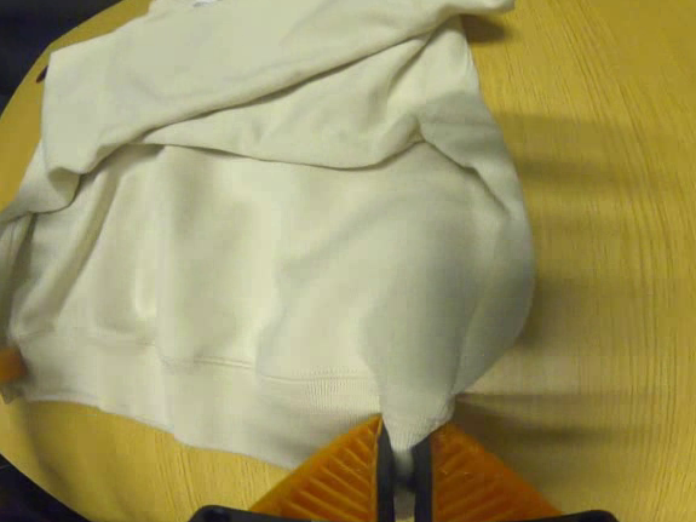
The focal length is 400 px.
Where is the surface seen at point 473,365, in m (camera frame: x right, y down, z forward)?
(0.050, 0.049, 0.148)

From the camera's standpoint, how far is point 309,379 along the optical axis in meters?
0.154

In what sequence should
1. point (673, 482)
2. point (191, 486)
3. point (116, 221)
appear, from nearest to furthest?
point (673, 482), point (191, 486), point (116, 221)

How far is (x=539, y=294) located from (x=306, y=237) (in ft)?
0.368

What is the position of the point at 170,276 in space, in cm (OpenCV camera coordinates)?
(-9.1, 0.9, 18.4)

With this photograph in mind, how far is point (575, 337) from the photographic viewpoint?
152mm

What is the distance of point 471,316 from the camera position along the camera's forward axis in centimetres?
15.2

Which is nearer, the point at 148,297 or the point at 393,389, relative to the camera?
the point at 393,389

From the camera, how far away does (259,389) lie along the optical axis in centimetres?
16.6

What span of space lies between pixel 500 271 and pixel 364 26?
177 millimetres

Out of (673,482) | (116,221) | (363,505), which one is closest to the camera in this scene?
(363,505)

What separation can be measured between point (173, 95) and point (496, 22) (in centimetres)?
22.4

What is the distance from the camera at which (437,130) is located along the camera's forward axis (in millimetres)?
174

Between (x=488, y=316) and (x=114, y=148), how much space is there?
242 mm

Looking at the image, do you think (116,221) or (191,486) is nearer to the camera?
(191,486)

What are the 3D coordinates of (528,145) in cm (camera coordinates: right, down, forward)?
(9.4, -7.0, 18.2)

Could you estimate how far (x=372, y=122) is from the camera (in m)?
0.186

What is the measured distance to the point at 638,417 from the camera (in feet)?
0.434

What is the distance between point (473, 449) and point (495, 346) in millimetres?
54

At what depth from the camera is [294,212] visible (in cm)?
18.5

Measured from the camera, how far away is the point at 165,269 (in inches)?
7.31

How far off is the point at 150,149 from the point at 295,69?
112 mm

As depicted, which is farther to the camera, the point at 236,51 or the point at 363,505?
the point at 236,51
